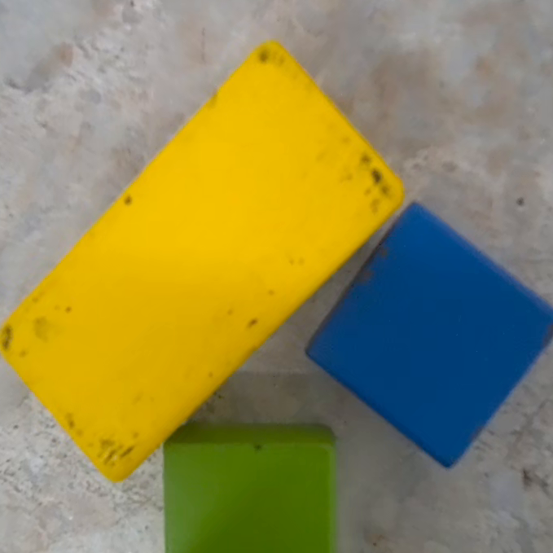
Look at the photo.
Suppose the dark-blue cube at x=432, y=331 is pushed on its left side, camera view. Does it slide toward the green bar at x=249, y=547?
no
Which side of the yellow bar at x=200, y=261, left or right in the image, would need padding to protect it from a sideways knock against the dark-blue cube at x=432, y=331?
right
Calling sorted(objects, key=lambda o: o.y) on pixel coordinates with y pointing down, which is last, the dark-blue cube at x=432, y=331 or the green bar at x=249, y=547?
the green bar
